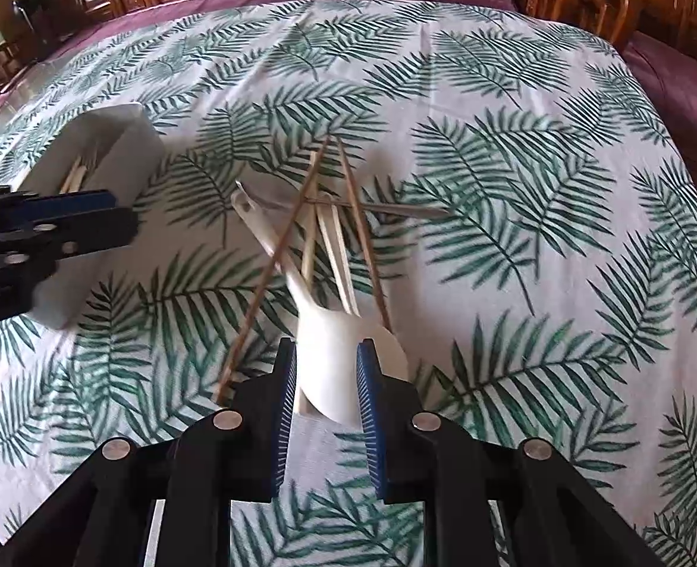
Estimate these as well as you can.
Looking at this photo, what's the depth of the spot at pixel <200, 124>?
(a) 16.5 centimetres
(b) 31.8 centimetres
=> (b)
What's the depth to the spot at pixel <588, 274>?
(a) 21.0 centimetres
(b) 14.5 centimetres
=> (a)
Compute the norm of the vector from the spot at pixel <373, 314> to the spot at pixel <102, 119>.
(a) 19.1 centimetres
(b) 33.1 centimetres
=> (b)
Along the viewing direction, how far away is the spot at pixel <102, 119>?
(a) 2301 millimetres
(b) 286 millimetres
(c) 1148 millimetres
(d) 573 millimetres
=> (b)
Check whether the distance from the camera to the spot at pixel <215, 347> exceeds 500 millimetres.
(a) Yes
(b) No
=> (b)
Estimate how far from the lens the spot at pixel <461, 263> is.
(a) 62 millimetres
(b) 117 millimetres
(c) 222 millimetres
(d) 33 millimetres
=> (c)
